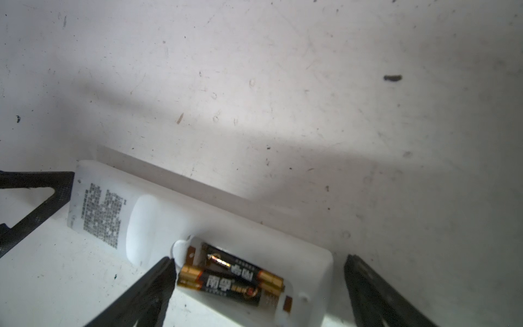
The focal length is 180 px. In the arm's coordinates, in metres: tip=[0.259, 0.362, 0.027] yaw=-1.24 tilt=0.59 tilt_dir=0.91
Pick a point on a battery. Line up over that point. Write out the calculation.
Battery: at (222, 284)
Where the gripper would land: (258, 265)
Error right in the picture ≈ -0.013 m
Error up in the picture ≈ -0.004 m
Picture right, in the arm's axes = (cos(yaw), sin(yaw)) = (cos(-1.24), sin(-1.24)) = (0.325, -0.946)
Picture up, in the arm's axes = (-sin(yaw), cos(yaw)) = (0.946, 0.325)
Move = error right · picture right + error up · picture up = -0.013 · (0.325, -0.946) + (-0.004) · (0.946, 0.325) = (-0.008, 0.011) m
Target = tip + move = (0.259, 0.362) + (-0.008, 0.011) = (0.251, 0.373) m
Length of the move = √((-0.008)² + 0.011²) = 0.014 m
Lined up already (within 0.02 m)? 0.014 < 0.02, so yes
